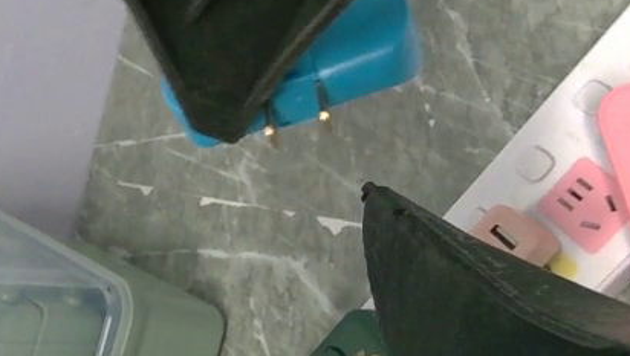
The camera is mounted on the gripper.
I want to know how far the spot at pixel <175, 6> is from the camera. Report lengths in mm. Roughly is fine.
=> approximately 127 millimeters
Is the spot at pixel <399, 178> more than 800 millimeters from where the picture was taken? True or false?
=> false
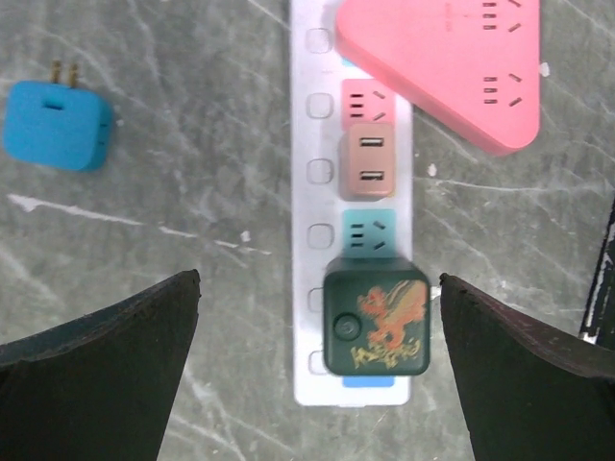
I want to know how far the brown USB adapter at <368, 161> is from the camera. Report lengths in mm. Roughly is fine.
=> approximately 220 millimeters
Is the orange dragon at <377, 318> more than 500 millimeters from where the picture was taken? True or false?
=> false
